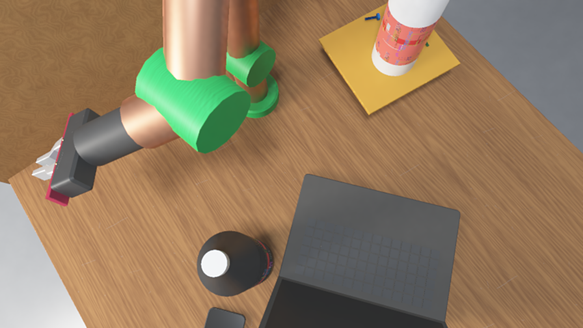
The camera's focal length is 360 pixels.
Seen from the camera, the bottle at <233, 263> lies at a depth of 45 cm.
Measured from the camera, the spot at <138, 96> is 36 cm away.
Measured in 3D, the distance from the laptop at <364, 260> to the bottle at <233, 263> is 34 cm.
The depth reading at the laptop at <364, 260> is 70 cm.
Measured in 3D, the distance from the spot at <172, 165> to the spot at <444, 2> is 60 cm.
